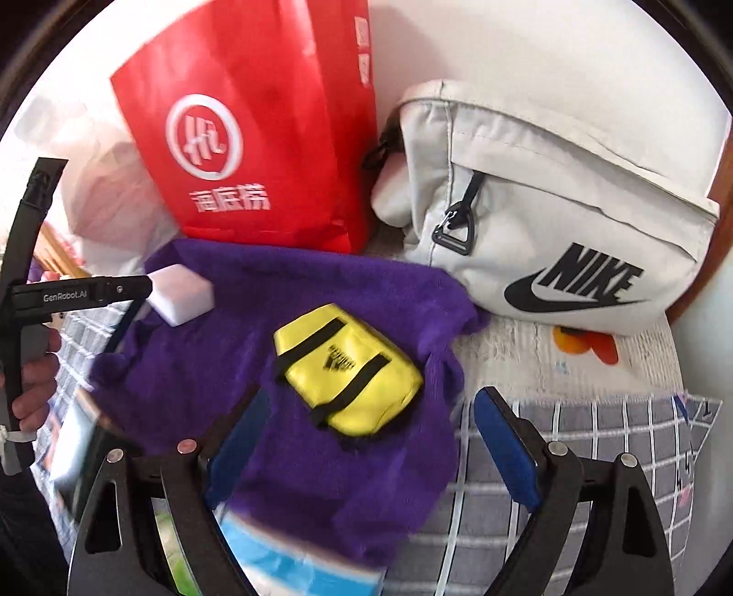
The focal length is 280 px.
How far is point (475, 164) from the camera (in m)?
0.160
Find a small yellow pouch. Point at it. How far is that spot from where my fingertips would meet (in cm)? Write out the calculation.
Where the fingertips would meet: pixel (375, 389), depth ≈ 12.9 cm
Small yellow pouch: pixel (348, 369), depth ≈ 19.0 cm
Forward = object depth - fingertip depth = 19.0 - 12.9 = 6.1 cm
Right of the fingertips ≈ -1.8 cm
Down from the fingertips ≈ 0.3 cm
Distance = √(forward² + right² + down²) = √(6.1² + (-1.8)² + 0.3²) = 6.4 cm
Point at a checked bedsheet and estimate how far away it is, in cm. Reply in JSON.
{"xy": [477, 508], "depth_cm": 14.8}
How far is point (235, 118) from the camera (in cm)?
15.3
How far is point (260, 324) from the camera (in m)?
0.243
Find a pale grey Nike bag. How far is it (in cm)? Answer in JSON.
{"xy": [550, 220], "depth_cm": 15.7}
